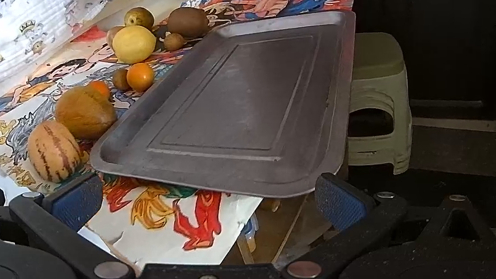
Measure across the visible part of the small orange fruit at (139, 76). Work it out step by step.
Real span ≈ 3.3 cm
Opposite edges: (130, 86), (150, 66)
Span in the image = √((150 - 130)² + (86 - 66)²) = 28 px
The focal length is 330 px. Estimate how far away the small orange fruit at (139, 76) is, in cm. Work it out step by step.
Depth = focal length × real span / span in the image = 330 × 3.3 / 28 = 38.9 cm
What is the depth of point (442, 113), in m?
0.958
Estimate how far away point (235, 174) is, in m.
0.218
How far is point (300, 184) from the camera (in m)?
0.175
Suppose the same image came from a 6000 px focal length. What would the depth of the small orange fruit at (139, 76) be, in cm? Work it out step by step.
Depth = focal length × real span / span in the image = 6000 × 3.3 / 28 = 707.1 cm
